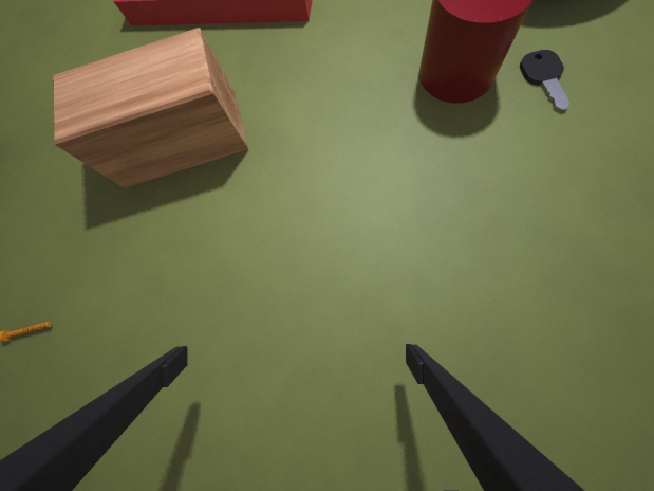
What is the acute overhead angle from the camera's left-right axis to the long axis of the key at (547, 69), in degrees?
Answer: 78°.
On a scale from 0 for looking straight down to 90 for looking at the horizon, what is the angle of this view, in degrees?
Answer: 17°.
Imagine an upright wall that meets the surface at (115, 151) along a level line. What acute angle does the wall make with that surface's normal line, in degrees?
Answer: 90°.
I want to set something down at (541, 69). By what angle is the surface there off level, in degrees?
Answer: 0°.
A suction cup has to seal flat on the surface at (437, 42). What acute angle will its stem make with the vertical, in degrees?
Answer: 90°.
